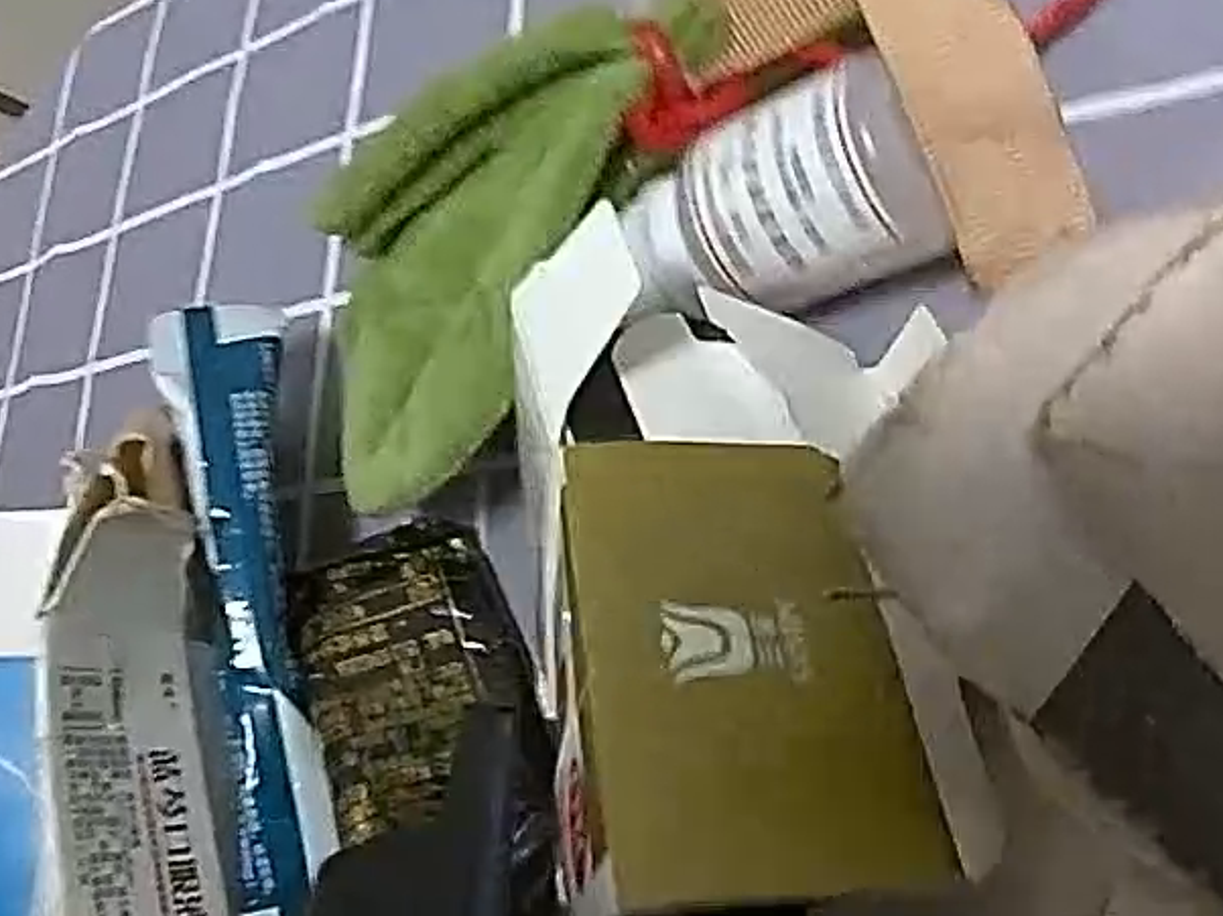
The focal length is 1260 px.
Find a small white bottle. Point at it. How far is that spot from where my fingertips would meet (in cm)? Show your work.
Where the fingertips would meet: pixel (567, 771), depth ≈ 12.9 cm
Small white bottle: pixel (811, 195), depth ≈ 13.9 cm
Forward = object depth − fingertip depth = 13.9 − 12.9 = 1.0 cm
Right of the fingertips ≈ 2.8 cm
Down from the fingertips ≈ -6.2 cm
Total distance = √(forward² + right² + down²) = √(1.0² + 2.8² + (-6.2)²) = 6.9 cm
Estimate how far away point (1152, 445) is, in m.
0.09
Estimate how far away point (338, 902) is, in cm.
9.0
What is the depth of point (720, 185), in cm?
14.7
